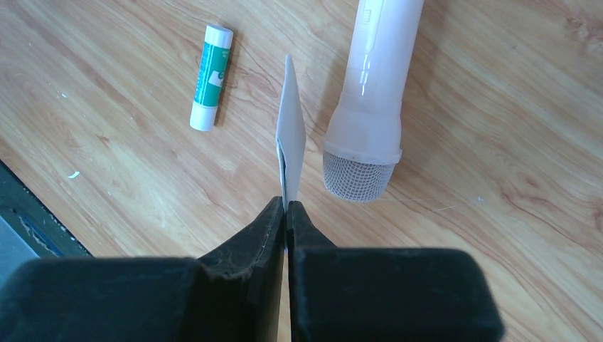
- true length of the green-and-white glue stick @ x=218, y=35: 8.2 centimetres
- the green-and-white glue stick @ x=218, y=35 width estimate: 1.9 centimetres
